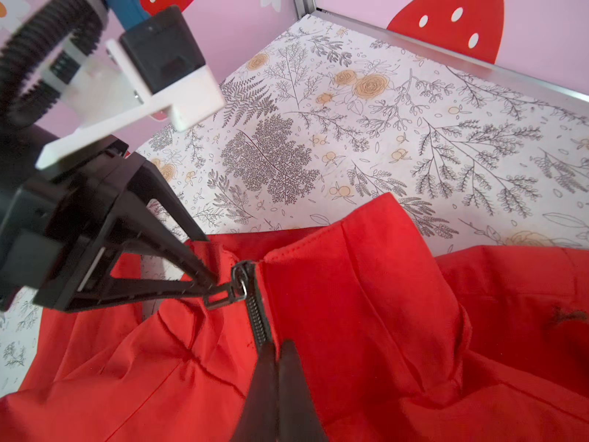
1. what is distance of point 231,75 to the camera
(Unit: millimeters)
About 433 mm.
2. distance camera point 550,403
(Unit: millimeters)
About 136 mm.
3. Is point 478,357 set back farther from the camera than point 451,38? (yes/no)
No.
4. From where this photo was taken, how far away is point 20,362? (Unit: millimeters)
About 274 mm.
5. Please tell me the depth of point 473,389 as seen from the camera. (Unit: millimeters)
About 145 mm.
6. Estimate the camera's range to point 476,282. (Unit: millimeters)
About 173 mm.
7. how far apart point 478,357 and point 20,362
(Unit: millimeters)
About 458 mm.
